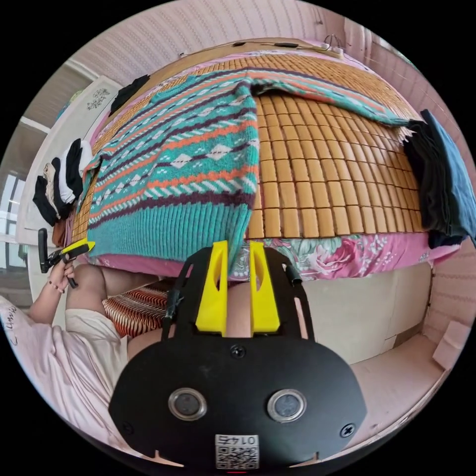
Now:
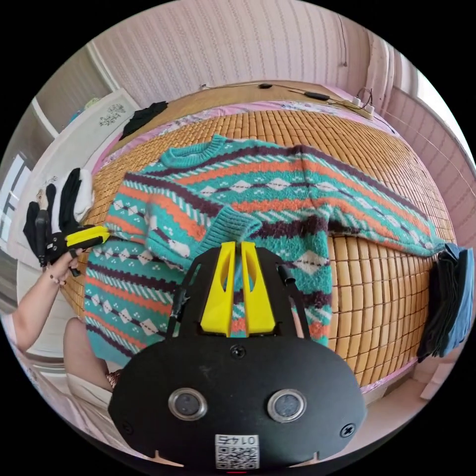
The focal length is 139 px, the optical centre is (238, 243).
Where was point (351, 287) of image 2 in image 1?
[294, 127]
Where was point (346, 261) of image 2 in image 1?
[287, 114]
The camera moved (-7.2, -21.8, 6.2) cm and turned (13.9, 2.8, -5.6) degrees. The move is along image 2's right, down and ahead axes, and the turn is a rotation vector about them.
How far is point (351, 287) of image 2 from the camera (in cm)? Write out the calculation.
Same point in image 1: (294, 127)
Lens distortion: too large to triangulate
Depth ≈ 17.3 cm
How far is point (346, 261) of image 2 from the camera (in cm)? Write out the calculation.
Same point in image 1: (287, 114)
Lens distortion: too large to triangulate
Depth ≈ 18.8 cm
